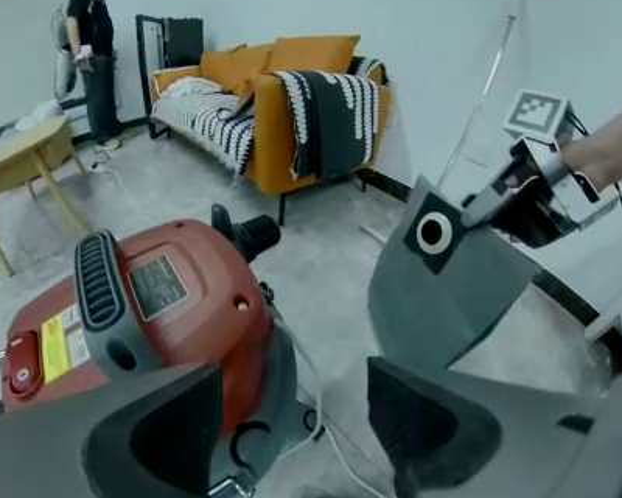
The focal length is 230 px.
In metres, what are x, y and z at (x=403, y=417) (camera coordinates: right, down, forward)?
(0.031, 0.054, 0.065)

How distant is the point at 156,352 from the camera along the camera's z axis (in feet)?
0.391

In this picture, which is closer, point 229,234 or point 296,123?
point 229,234

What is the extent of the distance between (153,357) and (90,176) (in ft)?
6.009

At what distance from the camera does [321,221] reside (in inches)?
39.58

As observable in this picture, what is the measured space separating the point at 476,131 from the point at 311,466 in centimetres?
122.5

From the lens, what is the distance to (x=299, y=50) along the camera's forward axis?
0.938 m

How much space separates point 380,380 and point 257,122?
756 millimetres

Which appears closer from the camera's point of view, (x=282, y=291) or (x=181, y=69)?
(x=282, y=291)

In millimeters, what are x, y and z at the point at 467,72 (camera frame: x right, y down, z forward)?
(637, -699, 724)

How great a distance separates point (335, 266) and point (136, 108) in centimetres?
284.9

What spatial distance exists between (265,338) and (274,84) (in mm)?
671

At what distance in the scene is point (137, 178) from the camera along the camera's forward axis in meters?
1.165

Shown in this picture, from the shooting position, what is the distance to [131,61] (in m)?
1.639

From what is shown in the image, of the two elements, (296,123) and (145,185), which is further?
(145,185)

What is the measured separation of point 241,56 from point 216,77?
301 mm

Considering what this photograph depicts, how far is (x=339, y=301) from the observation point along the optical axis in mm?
706

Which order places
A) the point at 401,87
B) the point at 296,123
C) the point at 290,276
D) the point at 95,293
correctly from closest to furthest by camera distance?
the point at 95,293 → the point at 296,123 → the point at 290,276 → the point at 401,87

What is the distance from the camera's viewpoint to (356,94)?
30.11 inches

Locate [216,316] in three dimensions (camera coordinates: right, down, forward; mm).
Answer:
(-65, 48, 153)

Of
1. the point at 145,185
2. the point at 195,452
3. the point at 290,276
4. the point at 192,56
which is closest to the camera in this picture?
the point at 195,452

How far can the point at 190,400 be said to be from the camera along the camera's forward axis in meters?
0.059

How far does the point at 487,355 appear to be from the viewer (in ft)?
1.978
